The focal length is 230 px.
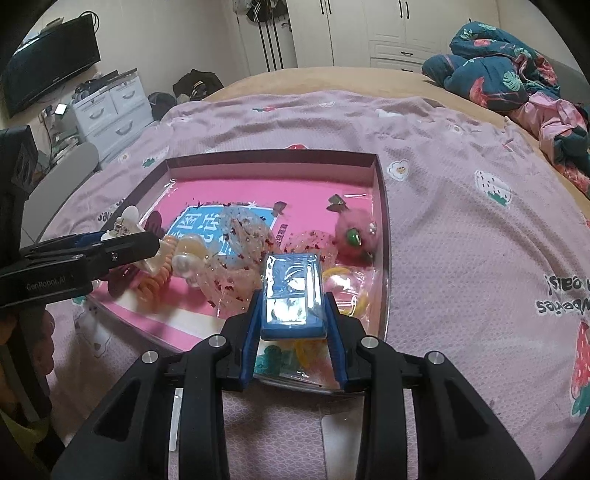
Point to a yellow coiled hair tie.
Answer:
[310,351]

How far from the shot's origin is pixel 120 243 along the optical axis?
112 mm

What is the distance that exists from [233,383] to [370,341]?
0.050 meters

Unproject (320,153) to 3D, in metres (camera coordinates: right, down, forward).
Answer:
(0.032, -0.101, 0.241)

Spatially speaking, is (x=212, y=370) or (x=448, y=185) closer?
(x=212, y=370)

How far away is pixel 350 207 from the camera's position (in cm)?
22.5

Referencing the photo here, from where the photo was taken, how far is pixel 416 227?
19.0cm

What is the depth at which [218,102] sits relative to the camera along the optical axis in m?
0.570

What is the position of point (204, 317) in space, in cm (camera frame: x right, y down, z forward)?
(-7.0, 5.9, 16.3)

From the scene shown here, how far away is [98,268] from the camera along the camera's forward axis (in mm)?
97

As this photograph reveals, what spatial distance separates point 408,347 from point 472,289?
0.254ft

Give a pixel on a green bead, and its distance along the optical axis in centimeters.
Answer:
[356, 235], 16.3 centimeters

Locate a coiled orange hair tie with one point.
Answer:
(159, 277)

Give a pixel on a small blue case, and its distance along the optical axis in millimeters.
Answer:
(293,292), 108 millimeters

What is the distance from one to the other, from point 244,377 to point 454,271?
178mm

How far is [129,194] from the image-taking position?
244mm

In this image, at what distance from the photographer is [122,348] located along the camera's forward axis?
0.144 metres

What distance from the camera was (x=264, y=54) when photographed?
229.3 centimetres

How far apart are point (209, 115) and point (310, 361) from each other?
1.994ft

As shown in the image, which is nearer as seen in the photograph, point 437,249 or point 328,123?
point 437,249

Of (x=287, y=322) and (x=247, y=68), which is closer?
(x=287, y=322)
